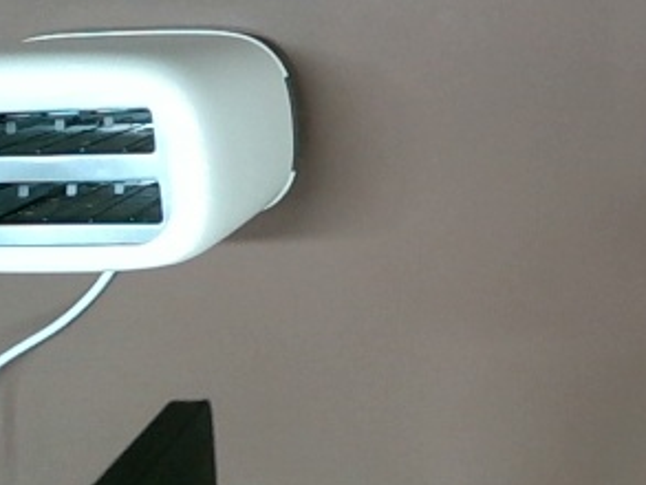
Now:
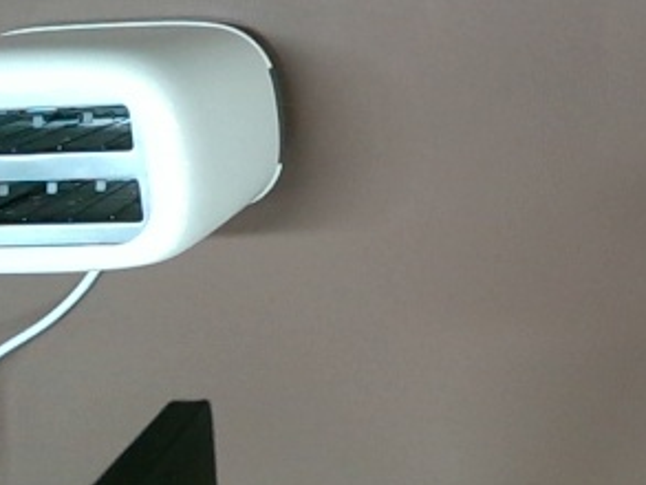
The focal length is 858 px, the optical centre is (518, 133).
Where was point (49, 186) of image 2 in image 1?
[69, 188]
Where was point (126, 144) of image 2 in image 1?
[147, 147]
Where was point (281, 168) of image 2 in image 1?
[294, 175]
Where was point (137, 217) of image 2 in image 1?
[156, 218]
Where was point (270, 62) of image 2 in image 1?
[286, 71]
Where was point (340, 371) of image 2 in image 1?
[347, 377]
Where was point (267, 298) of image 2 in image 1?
[277, 304]
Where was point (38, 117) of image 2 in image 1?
[60, 121]
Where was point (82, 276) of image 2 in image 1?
[98, 277]
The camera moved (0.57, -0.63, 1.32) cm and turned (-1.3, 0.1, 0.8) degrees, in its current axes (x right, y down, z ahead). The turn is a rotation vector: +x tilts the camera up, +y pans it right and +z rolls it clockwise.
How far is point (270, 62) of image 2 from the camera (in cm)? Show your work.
Match in image 1: (286, 71)
Lens distortion: small
Corrected for the turn = (286, 71) rotated by (1.3, -0.1, -0.8) degrees = (283, 55)
Shift in x = 283 − 270 = 13 px
Pixels from centre = 283 − 518 = -235 px
Depth = (focal length × move right − pixels from centre × move ahead) / shift = (858 × 0.57 − (-235) × 1.32) / 13 = (489.06 − (-310.2)) / 13 = 799.26 / 13 = 61.5 cm
